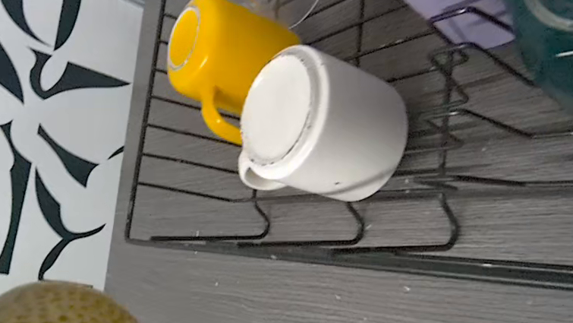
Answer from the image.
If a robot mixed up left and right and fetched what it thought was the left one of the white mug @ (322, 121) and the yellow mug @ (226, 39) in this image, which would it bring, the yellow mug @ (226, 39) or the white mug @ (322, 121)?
the white mug
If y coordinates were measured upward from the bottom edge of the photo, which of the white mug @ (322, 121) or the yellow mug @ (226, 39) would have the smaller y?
the white mug
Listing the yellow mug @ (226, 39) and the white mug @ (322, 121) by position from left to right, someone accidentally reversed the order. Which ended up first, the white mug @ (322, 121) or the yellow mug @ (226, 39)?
the white mug
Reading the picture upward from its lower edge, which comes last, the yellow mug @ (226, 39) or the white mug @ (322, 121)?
the yellow mug
